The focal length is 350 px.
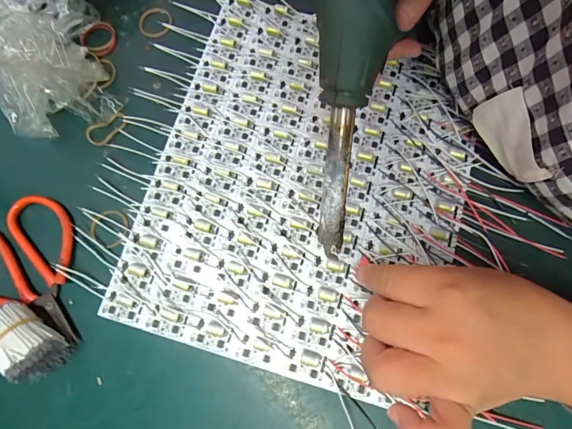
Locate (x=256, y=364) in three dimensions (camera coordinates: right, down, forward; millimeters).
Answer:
(-20, 106, 255)

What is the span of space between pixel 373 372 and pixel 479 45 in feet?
0.657

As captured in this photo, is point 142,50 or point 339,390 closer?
point 339,390

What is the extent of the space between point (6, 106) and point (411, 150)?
12.07 inches

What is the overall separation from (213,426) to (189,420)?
0.017m

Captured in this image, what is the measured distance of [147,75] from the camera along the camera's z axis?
295mm

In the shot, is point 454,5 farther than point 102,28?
No

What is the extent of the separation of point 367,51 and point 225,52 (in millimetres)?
172

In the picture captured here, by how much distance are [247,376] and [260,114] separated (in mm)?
202

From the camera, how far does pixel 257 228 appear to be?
271 millimetres

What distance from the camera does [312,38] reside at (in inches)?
11.36

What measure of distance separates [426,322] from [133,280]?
20.8 centimetres

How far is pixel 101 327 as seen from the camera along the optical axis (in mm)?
266

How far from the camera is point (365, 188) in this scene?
0.887 feet

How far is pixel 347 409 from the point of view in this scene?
24.4cm

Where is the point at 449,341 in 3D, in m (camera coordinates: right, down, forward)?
(0.081, 0.063, 0.170)

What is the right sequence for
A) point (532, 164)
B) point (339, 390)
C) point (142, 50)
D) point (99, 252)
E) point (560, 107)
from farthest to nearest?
point (142, 50) → point (99, 252) → point (339, 390) → point (532, 164) → point (560, 107)

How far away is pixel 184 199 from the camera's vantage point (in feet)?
0.913

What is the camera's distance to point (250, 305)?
26.1 centimetres

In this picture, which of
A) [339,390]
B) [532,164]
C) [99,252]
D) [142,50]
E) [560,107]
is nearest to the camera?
[560,107]

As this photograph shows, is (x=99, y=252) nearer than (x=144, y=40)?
Yes

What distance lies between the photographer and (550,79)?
17.5cm

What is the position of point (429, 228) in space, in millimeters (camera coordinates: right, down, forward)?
(112, 11, 261)
